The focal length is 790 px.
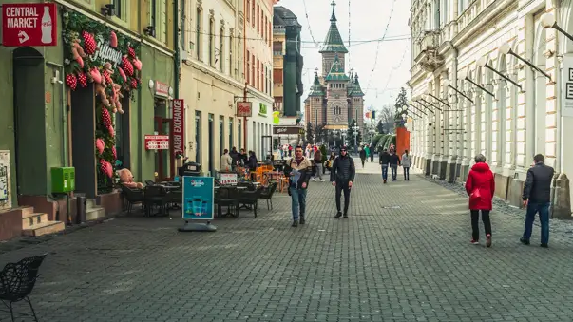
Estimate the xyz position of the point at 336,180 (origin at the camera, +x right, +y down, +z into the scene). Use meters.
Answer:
(1.23, 0.48, 19.38)

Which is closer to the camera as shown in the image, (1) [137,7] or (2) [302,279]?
(2) [302,279]

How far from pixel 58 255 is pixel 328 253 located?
168 inches

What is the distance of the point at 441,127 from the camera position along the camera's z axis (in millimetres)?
41315

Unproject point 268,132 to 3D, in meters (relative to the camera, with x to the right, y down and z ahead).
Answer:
(-1.30, -2.10, 57.92)

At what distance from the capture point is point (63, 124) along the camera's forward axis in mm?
17270

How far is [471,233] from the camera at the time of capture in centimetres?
1492

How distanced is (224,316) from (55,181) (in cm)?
951

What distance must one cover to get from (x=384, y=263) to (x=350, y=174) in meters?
7.51

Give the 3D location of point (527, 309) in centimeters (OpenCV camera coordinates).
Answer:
(253, 155, 838)

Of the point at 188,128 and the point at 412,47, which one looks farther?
the point at 412,47

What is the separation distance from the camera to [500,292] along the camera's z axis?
9.38 meters

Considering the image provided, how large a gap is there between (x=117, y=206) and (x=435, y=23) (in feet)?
85.0

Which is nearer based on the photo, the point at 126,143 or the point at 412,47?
the point at 126,143

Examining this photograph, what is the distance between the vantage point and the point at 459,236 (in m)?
15.1

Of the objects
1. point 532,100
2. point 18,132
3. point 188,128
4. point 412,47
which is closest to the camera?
point 18,132

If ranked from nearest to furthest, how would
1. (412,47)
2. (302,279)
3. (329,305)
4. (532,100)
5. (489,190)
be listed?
1. (329,305)
2. (302,279)
3. (489,190)
4. (532,100)
5. (412,47)

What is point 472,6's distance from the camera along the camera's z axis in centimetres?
3012

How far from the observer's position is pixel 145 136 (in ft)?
75.8

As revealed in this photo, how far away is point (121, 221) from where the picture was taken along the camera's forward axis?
1850 centimetres

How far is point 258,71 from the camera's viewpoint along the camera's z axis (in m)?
50.4

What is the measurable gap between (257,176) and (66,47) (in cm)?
1178

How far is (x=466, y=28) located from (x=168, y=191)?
16775mm
